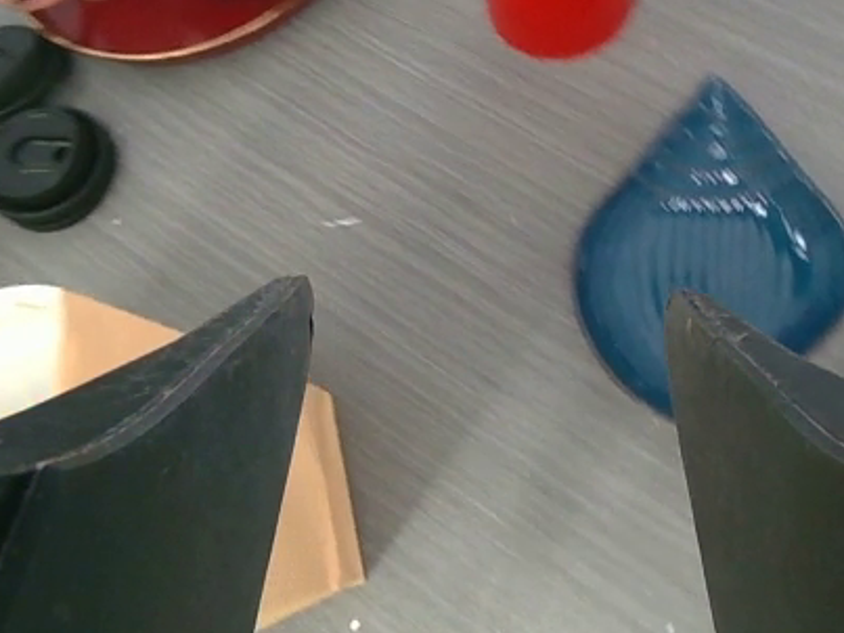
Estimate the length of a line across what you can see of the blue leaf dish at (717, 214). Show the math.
Physical size ≈ 16.3 cm
Edges: (597, 348), (805, 176)
Size in the image = √((805 - 597)² + (348 - 176)²) = 270 px
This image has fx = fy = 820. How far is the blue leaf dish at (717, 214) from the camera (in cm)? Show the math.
Depth = focal length · physical size / size in the image = 820 · 16.3 / 270 = 49.5 cm
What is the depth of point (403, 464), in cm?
48.4
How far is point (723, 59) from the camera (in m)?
0.56
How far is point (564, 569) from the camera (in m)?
0.46
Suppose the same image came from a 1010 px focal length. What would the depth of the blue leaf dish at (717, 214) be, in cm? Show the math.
Depth = focal length · physical size / size in the image = 1010 · 16.3 / 270 = 61.0 cm
